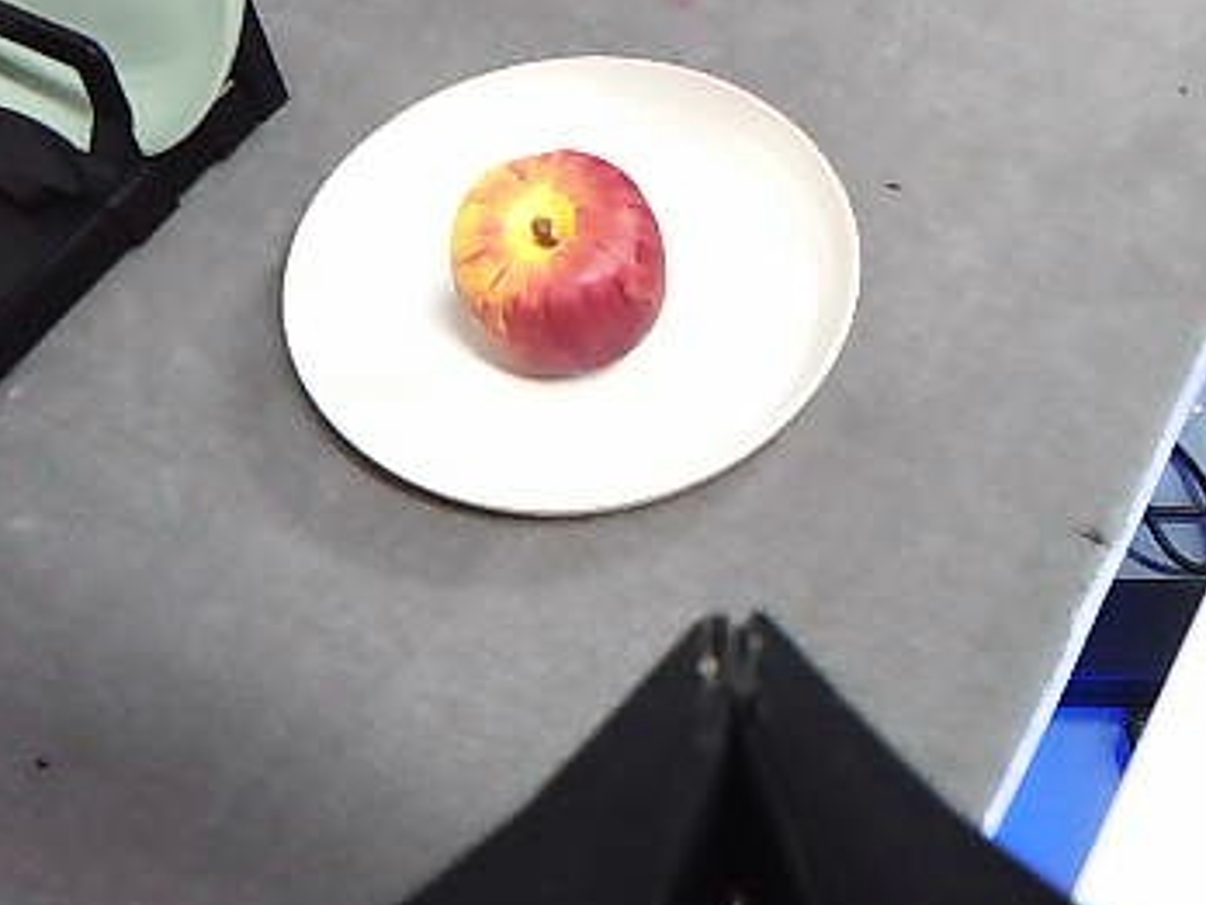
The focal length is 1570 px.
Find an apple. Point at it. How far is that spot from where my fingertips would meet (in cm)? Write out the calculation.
Where the fingertips would meet: pixel (745, 727), depth ≈ 12.3 cm
Apple: pixel (556, 234), depth ≈ 50.2 cm
Ahead = object depth - fingertip depth = 50.2 - 12.3 = 37.9 cm
Right of the fingertips ≈ -5.7 cm
Down from the fingertips ≈ -6.6 cm
Total distance = sqrt(ahead^2 + right^2 + down^2) = sqrt(37.9^2 + (-5.7)^2 + (-6.6)^2) = 38.9 cm
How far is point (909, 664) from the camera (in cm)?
48.1
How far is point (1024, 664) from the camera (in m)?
0.479
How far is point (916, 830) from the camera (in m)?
0.092
